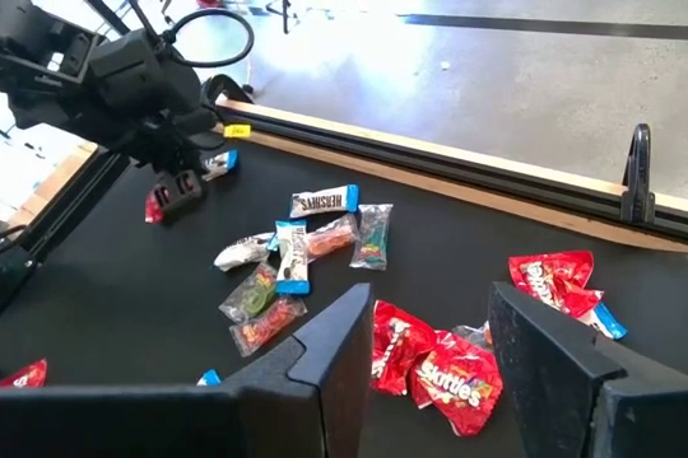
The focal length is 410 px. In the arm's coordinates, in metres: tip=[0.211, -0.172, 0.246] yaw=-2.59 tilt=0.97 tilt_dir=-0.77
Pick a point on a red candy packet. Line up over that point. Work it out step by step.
Red candy packet: pixel (403, 332)
Where the gripper would land: (523, 419)
Error right in the image ≈ -0.090 m
Error up in the image ≈ 0.072 m
Image right, in the arm's axes = (cos(yaw), sin(yaw)) = (cos(-2.59), sin(-2.59)) = (-0.852, -0.524)
Image up, in the arm's axes = (-sin(yaw), cos(yaw)) = (0.524, -0.852)
Move = error right × image right + error up × image up = -0.090 × (-0.852, -0.524) + 0.072 × (0.524, -0.852) = (0.114, -0.014) m
New position = tip + move = (0.211, -0.172) + (0.114, -0.014) = (0.325, -0.186) m
Distance to move = √(0.114² + (-0.014)²) = 0.115 m
Already lined up (within 0.02 m)? 0.115 ≥ 0.02, so no
